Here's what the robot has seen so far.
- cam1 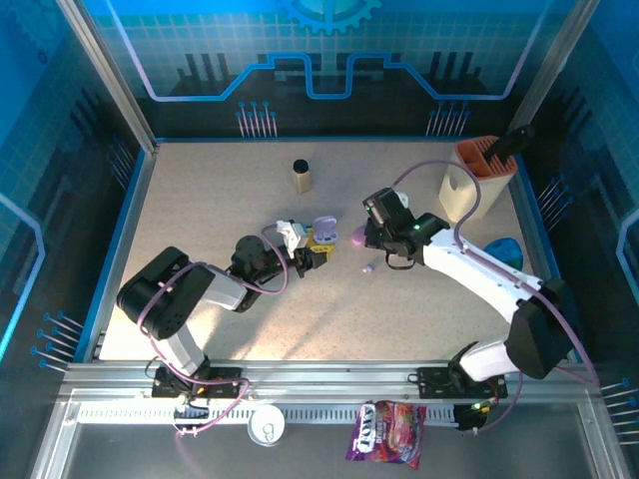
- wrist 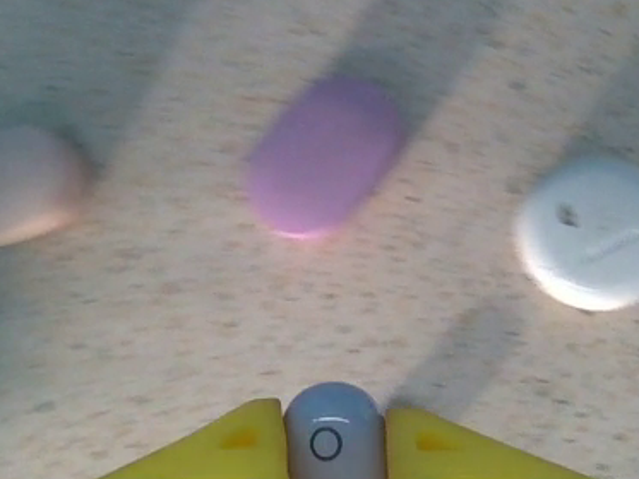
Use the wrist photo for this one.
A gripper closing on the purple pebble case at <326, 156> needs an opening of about 4.1 cm.
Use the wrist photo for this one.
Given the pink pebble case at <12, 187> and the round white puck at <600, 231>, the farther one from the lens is the pink pebble case.
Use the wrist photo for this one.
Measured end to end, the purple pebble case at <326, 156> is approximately 5.9 cm.
